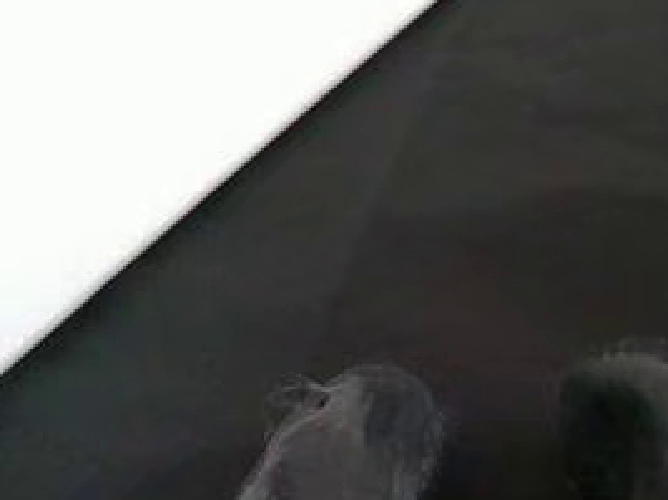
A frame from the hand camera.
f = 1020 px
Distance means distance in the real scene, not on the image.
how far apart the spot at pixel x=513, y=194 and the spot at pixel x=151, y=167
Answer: 0.049 m
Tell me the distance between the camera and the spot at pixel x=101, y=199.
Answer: 0.133 m
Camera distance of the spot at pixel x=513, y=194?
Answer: 0.140 m
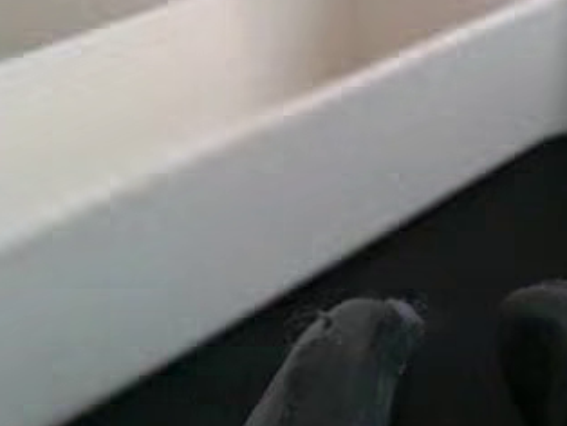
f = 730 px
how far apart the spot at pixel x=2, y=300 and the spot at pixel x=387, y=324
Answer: 0.053 m
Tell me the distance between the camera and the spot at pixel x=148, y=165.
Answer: 0.109 m
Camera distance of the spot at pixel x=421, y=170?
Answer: 0.140 m
